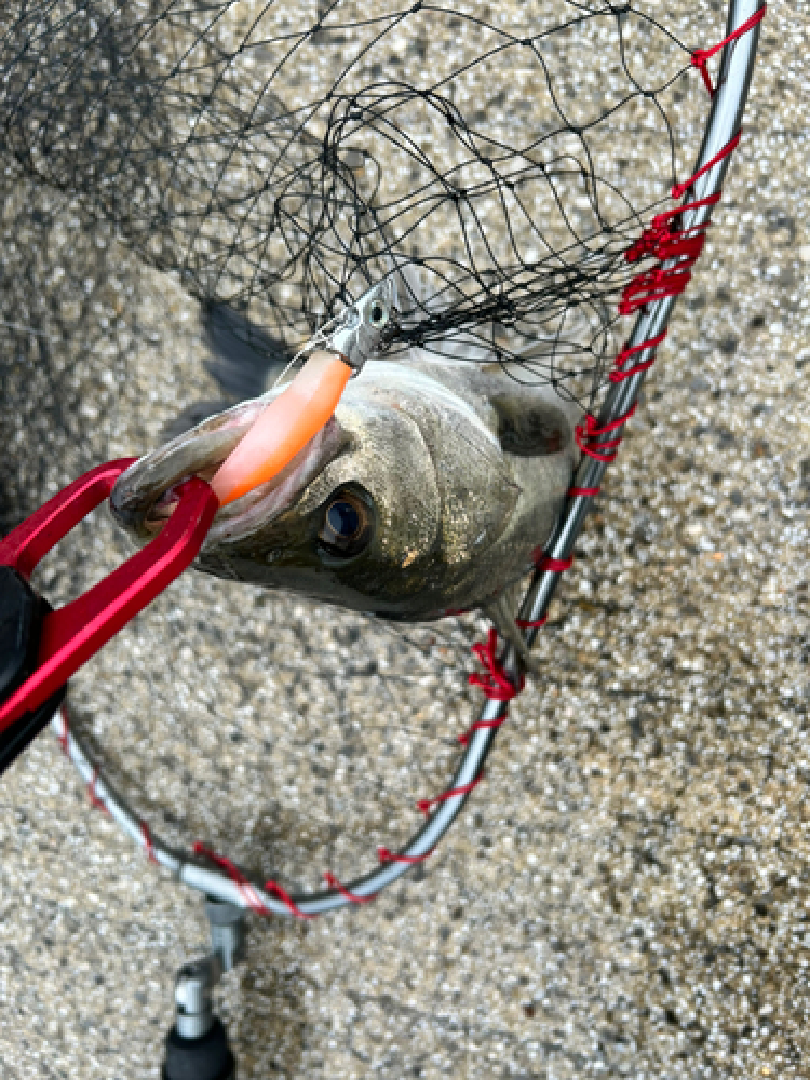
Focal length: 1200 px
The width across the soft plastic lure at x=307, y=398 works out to 14 mm.
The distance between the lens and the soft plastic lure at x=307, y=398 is 325 mm.
